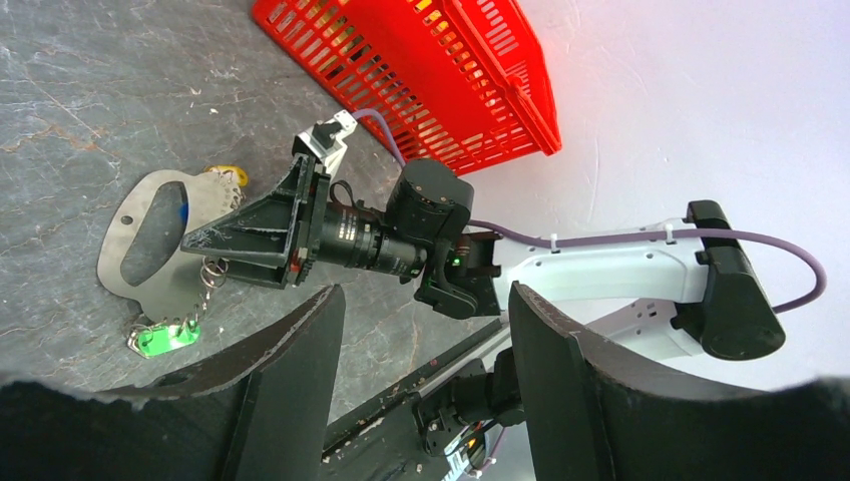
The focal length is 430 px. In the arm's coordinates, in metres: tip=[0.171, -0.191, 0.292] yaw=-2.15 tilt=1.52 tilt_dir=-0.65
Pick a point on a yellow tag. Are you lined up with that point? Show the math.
Yellow tag: pixel (226, 169)
Spot straight below the gripper: (96, 416)
Offset right in the image ≈ 0.022 m
Offset up in the image ≈ 0.244 m
Image right, in the arm's axes = (cos(yaw), sin(yaw)) = (cos(-2.15), sin(-2.15)) = (-0.547, -0.837)
Image up, in the arm's axes = (-sin(yaw), cos(yaw)) = (0.837, -0.547)
Move = offset right × image right + offset up × image up = 0.022 × (-0.547, -0.837) + 0.244 × (0.837, -0.547) = (0.192, -0.152) m
Goal = tip + move = (0.171, -0.191) + (0.192, -0.152) = (0.363, -0.343) m
Distance to move = √(0.192² + (-0.152)²) = 0.245 m
Lined up (within 0.02 m)? 0.245 ≥ 0.02, so no
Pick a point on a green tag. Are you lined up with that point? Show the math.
Green tag: pixel (163, 338)
Spot straight below the gripper: (96, 416)
Offset right in the image ≈ 0.022 m
Offset up in the image ≈ 0.062 m
Image right, in the arm's axes = (cos(yaw), sin(yaw)) = (cos(-2.15), sin(-2.15)) = (-0.547, -0.837)
Image up, in the arm's axes = (-sin(yaw), cos(yaw)) = (0.837, -0.547)
Move = offset right × image right + offset up × image up = 0.022 × (-0.547, -0.837) + 0.062 × (0.837, -0.547) = (0.040, -0.052) m
Goal = tip + move = (0.171, -0.191) + (0.040, -0.052) = (0.211, -0.243) m
Distance to move = √(0.040² + (-0.052)²) = 0.066 m
Lined up (within 0.02 m)? 0.066 ≥ 0.02, so no
